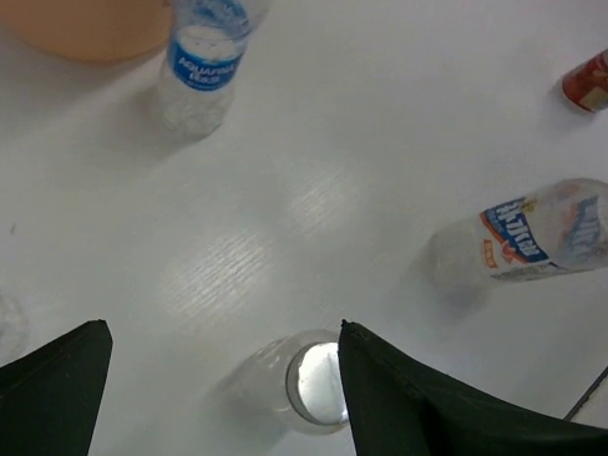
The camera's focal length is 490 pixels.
A curtain is raised over the photo from its bottom edge. Which of the blue-capped bottle at (x=218, y=8) or the Pocari Sweat bottle at (x=573, y=226) gets covered first?
The Pocari Sweat bottle.

If the gripper drifted off the Pocari Sweat bottle at (x=573, y=226) and ended up over the blue-capped bottle at (x=218, y=8), which way did it drift, right or left?
Left.

Measuring horizontal pixel position from the image's left edge, is the blue-capped bottle at (x=218, y=8) nearer to that edge than the Pocari Sweat bottle at (x=573, y=226)?
Yes.

